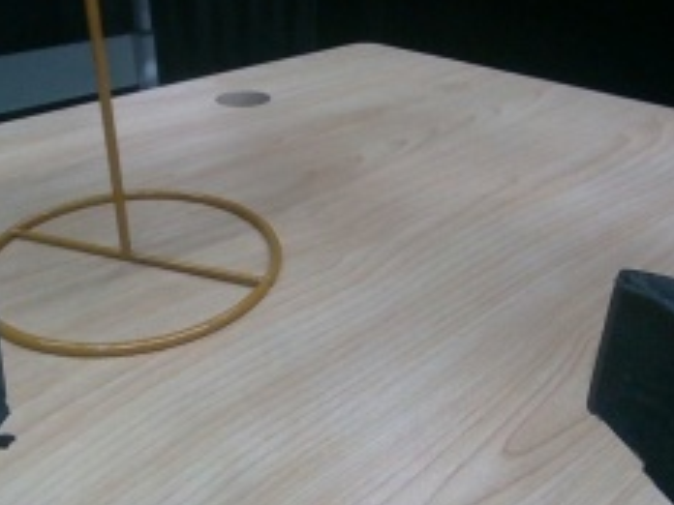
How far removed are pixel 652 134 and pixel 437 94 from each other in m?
0.18

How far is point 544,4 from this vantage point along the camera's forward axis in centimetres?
136.9

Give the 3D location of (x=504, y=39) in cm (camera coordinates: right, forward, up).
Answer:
(35.4, 145.4, 46.4)

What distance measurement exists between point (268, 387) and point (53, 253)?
0.512 ft

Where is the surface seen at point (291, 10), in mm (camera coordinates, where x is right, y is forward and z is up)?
(-196, 2652, 1009)

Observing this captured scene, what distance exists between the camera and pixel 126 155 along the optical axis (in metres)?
0.45

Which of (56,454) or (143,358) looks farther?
(143,358)

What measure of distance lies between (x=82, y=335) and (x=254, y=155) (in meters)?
0.23

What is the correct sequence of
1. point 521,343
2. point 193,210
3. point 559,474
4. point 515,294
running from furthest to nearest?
point 193,210 → point 515,294 → point 521,343 → point 559,474

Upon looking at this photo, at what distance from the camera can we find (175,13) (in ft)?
7.54

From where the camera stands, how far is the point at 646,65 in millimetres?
1273

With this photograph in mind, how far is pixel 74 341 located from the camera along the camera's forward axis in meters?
0.26

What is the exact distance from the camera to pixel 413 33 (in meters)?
1.58

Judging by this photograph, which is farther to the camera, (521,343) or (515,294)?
(515,294)

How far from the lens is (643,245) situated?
36.2cm

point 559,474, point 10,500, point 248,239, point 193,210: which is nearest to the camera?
point 10,500

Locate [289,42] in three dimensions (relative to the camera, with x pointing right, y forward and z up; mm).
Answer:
(-213, 2710, 896)

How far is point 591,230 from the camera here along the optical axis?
0.38 meters

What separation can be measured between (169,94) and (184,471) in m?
0.45

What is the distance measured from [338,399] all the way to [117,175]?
151 millimetres

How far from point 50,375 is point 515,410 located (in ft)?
0.60

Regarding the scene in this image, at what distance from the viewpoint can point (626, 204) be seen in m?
0.41

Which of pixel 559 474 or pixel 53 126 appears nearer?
pixel 559 474
